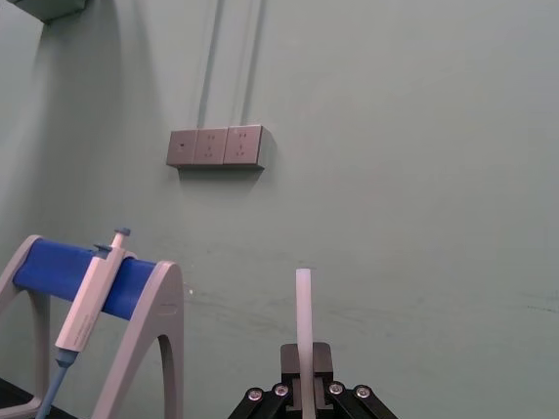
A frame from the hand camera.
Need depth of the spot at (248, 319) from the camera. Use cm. ~80 cm.
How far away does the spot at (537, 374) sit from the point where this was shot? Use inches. ~22 in.
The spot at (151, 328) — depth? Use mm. ~410 mm.
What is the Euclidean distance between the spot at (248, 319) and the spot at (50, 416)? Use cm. ~37 cm.
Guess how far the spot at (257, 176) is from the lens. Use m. ~0.85 m.
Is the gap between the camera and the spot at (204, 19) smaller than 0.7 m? No.
